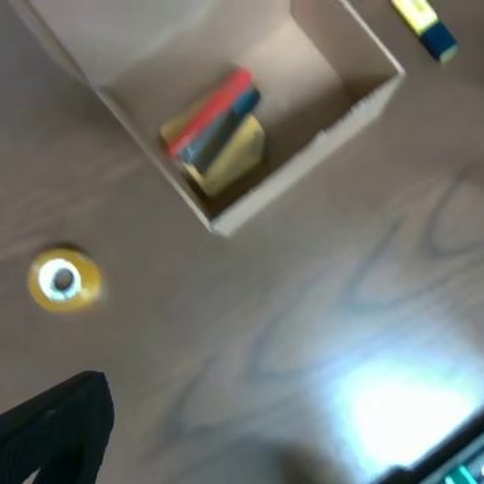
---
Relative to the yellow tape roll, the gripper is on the right.
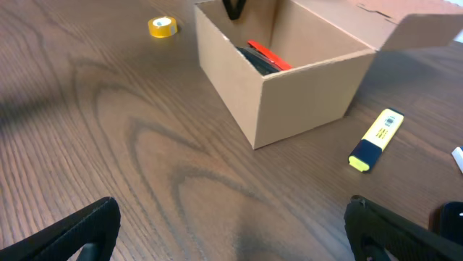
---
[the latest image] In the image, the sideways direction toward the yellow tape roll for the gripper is left.
